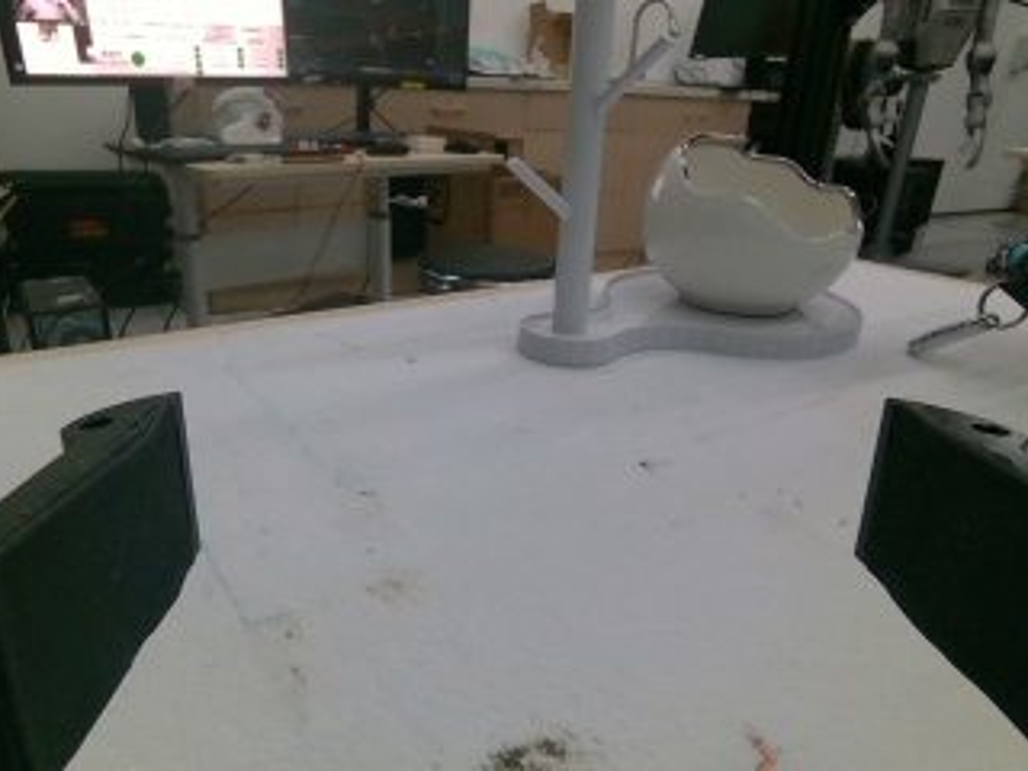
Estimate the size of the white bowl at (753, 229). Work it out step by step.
True size ≈ 12.6 cm
Opposite edges: (649, 193), (840, 275)
Size in the image = √((840 - 649)² + (275 - 193)²) = 208 px
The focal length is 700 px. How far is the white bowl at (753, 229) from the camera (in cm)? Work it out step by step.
Distance from the camera = focal length × true size / size in the image = 700 × 12.6 / 208 = 42.4 cm
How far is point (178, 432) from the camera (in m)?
0.090
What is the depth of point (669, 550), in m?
0.236
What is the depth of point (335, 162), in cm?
148.1
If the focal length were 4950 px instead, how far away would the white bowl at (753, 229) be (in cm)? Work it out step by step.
Distance from the camera = focal length × true size / size in the image = 4950 × 12.6 / 208 = 299.9 cm
